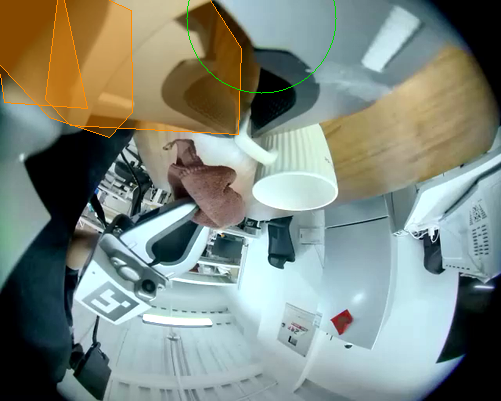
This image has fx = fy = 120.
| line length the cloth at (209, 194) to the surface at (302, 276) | 1.515 meters |
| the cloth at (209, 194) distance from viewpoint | 0.102 meters |
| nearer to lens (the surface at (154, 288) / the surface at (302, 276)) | the surface at (154, 288) |
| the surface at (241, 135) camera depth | 0.097 meters |
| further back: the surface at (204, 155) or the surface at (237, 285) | the surface at (237, 285) |
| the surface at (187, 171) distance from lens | 0.095 meters |
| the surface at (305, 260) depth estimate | 1.190 meters |
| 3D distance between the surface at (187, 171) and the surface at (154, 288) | 0.142 meters |
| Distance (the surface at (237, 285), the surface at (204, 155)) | 2.654 meters |
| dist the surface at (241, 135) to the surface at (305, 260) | 1.493 meters |
